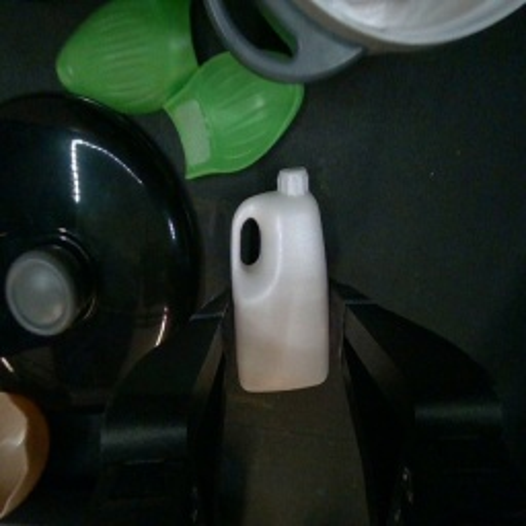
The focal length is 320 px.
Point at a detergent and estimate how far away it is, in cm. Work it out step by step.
Pixel: (282, 288)
Edge pixels: (233, 283), (328, 277)
Size in the image = √((328 − 233)² + (283 − 277)²) = 95 px
True size ≈ 3.9 cm
Depth = focal length × true size ÷ size in the image = 320 × 3.9 ÷ 95 = 13.1 cm
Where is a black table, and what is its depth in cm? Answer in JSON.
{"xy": [442, 185], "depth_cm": 15.0}
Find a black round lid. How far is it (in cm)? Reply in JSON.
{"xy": [83, 227], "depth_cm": 13.5}
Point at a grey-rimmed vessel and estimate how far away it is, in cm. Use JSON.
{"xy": [360, 25], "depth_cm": 8.6}
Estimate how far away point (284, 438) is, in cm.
17.9
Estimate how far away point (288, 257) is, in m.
0.13
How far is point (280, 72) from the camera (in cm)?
9.4
